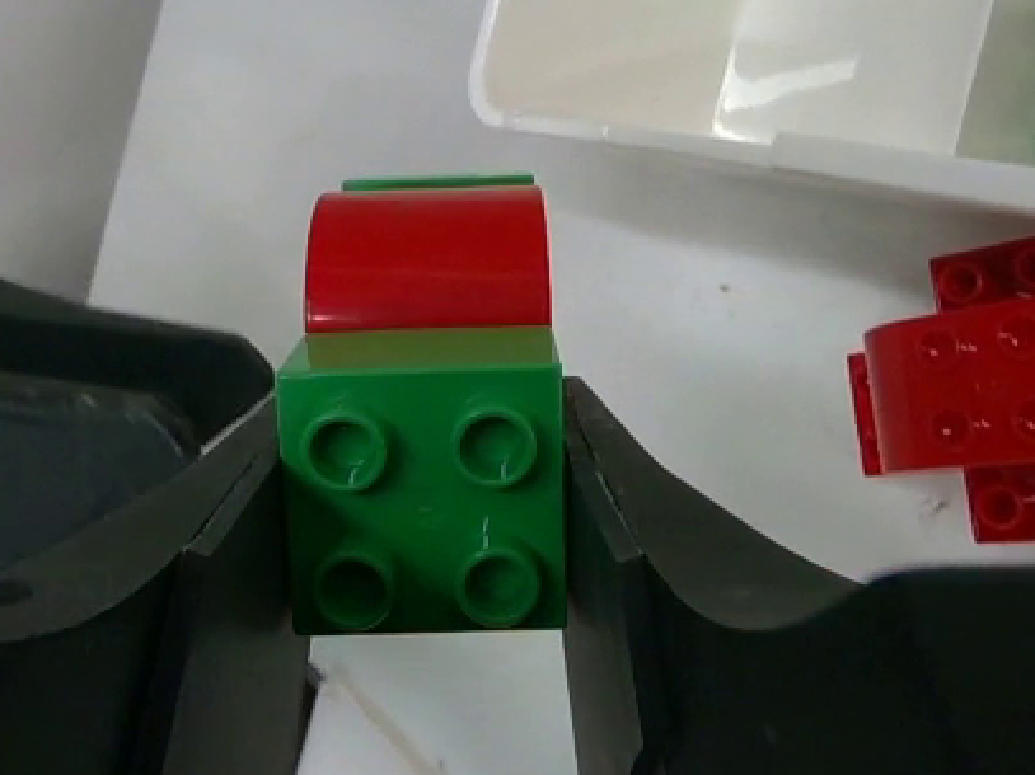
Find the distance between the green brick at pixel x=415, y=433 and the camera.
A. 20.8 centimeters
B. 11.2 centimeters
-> B. 11.2 centimeters
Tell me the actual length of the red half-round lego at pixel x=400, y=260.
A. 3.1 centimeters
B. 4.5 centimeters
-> A. 3.1 centimeters
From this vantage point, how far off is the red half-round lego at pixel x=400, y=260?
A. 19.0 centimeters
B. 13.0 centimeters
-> B. 13.0 centimeters
